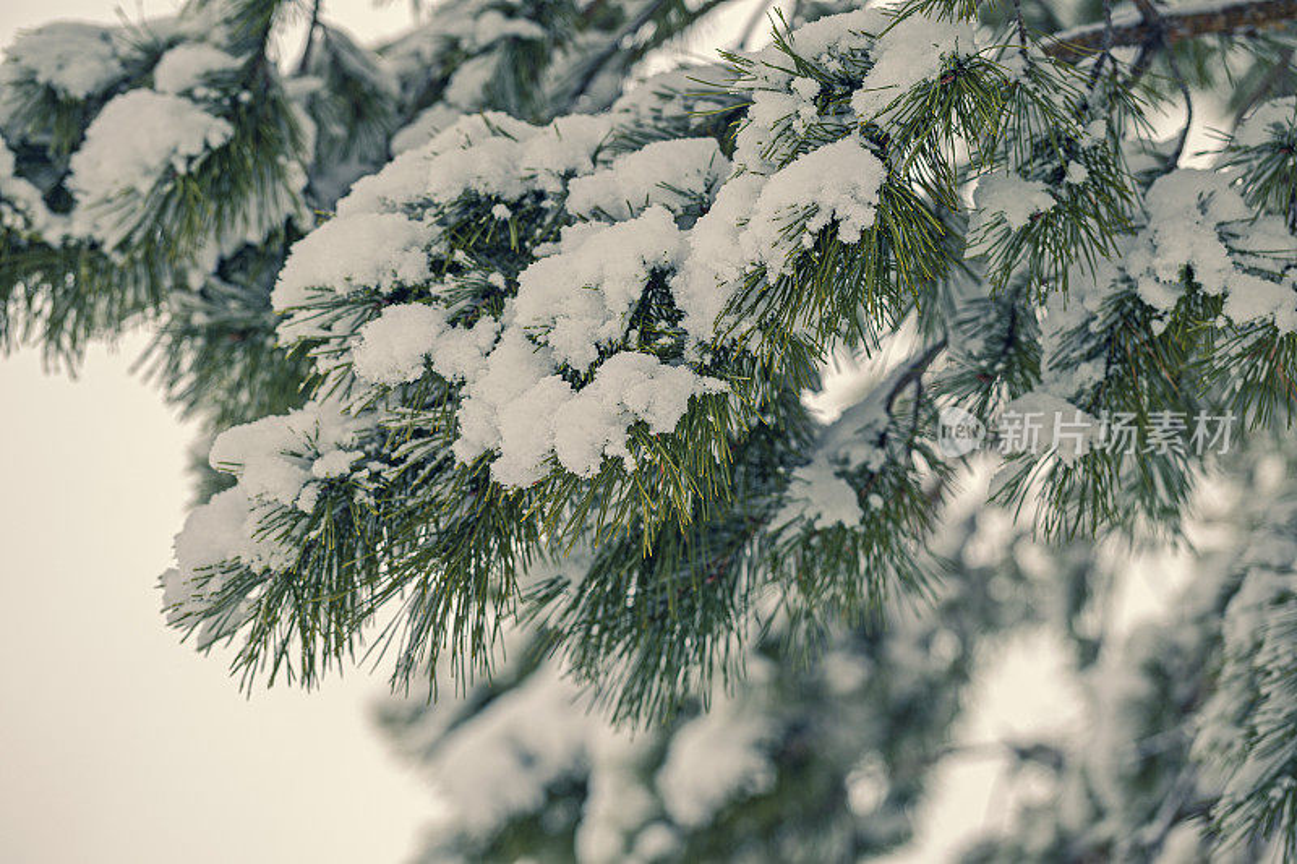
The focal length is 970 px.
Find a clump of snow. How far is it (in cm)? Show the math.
Position in the image: (565, 412)
Edges: (461, 425), (720, 386)
Span in pixels = sqrt((720 - 461)^2 + (425 - 386)^2) = 262 px
Actual span ≈ 15.0 cm
Depth = focal length * actual span / span in pixels = 970 * 15.0 / 262 = 55.5 cm
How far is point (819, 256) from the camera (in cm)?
55.7
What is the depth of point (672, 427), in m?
0.544
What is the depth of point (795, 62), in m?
0.588
